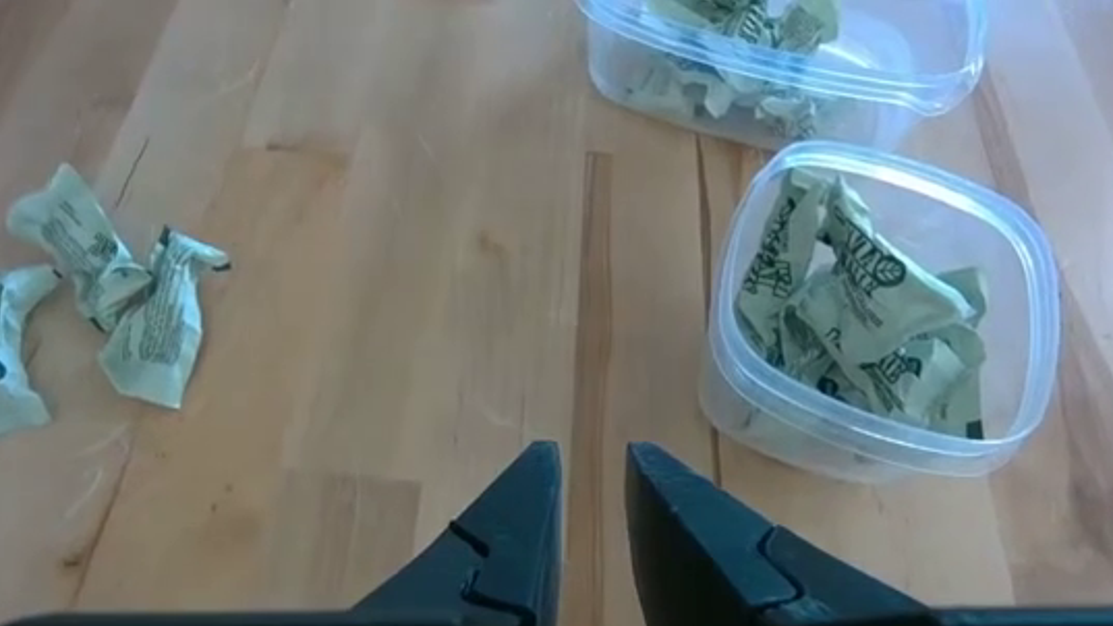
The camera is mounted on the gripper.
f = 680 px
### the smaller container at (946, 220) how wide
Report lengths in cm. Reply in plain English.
A gripper closing on the smaller container at (946, 220) needs an opening of about 8.5 cm.

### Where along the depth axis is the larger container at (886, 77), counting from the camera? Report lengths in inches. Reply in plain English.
The larger container at (886, 77) is at a depth of 8.8 in.

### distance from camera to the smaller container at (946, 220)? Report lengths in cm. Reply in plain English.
Measured from the camera, the smaller container at (946, 220) is 18.8 cm away.

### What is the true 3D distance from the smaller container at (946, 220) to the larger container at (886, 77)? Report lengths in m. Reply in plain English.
The segment joining the smaller container at (946, 220) and the larger container at (886, 77) has a length of 0.066 m.

